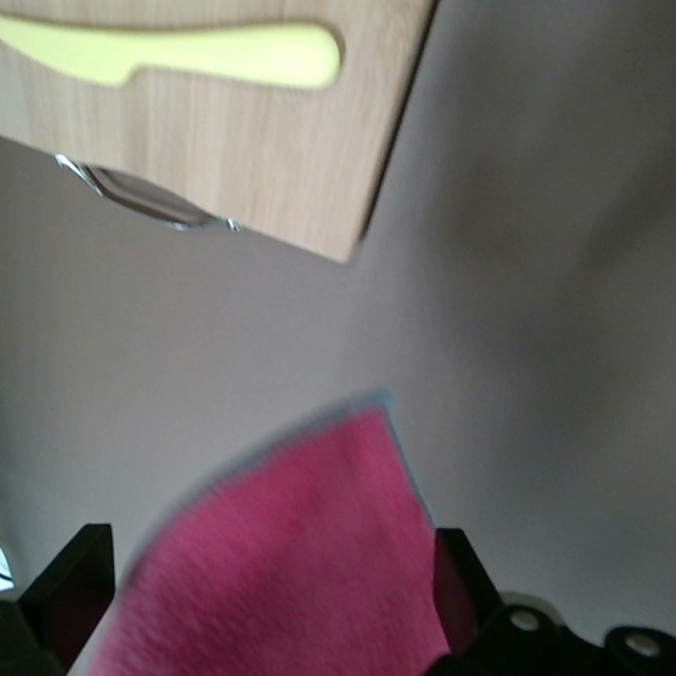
**Can the camera see the cloth right now? Return JSON.**
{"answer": true}

